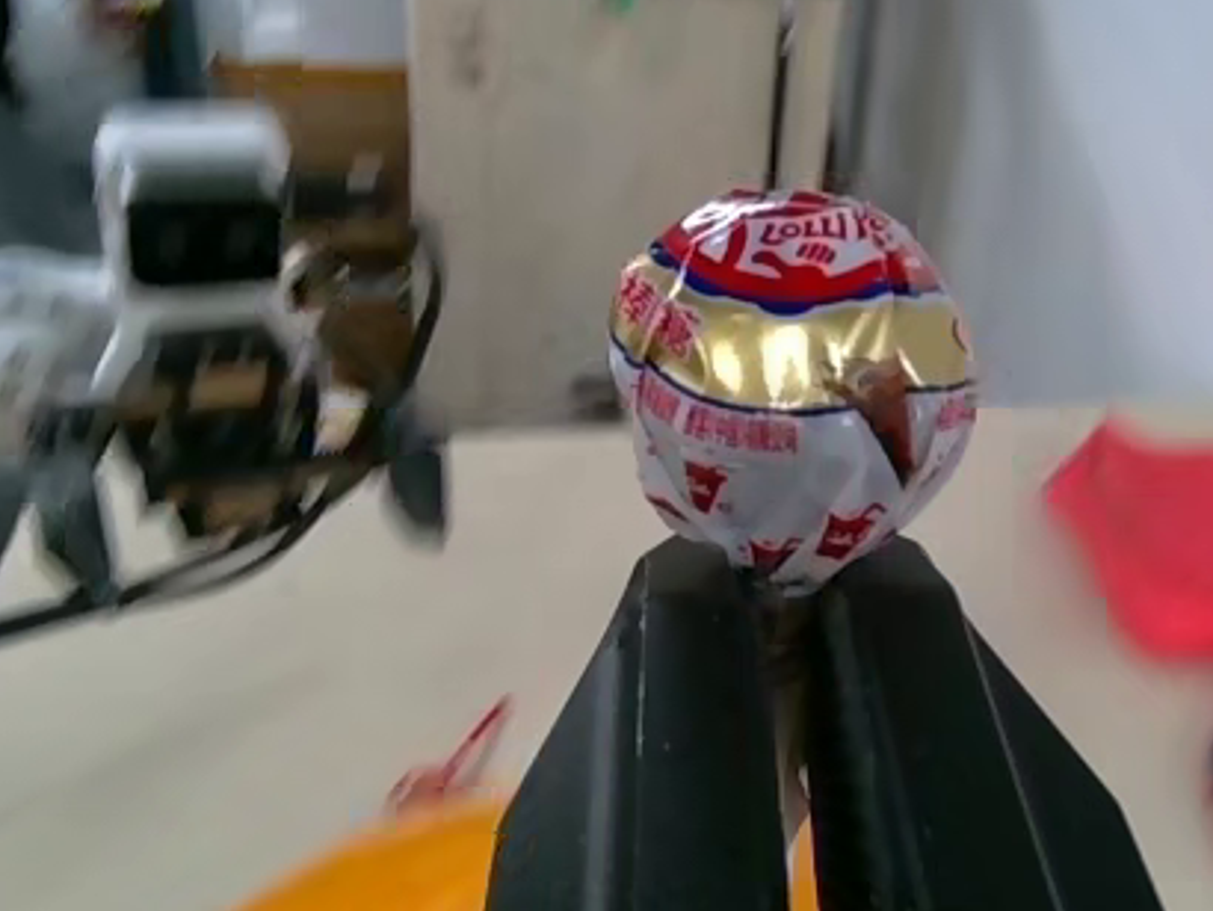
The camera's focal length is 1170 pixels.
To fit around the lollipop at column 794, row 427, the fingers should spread 2.5cm.
